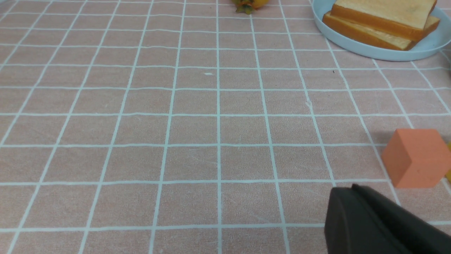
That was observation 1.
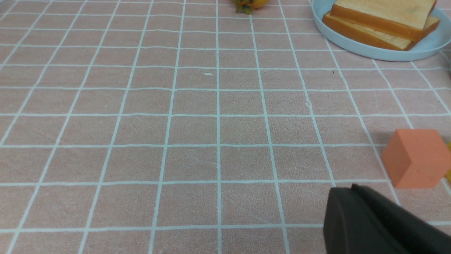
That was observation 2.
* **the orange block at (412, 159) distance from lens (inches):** 9.7
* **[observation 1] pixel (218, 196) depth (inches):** 10.0
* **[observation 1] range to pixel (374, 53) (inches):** 15.2
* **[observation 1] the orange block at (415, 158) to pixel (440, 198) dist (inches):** 1.9
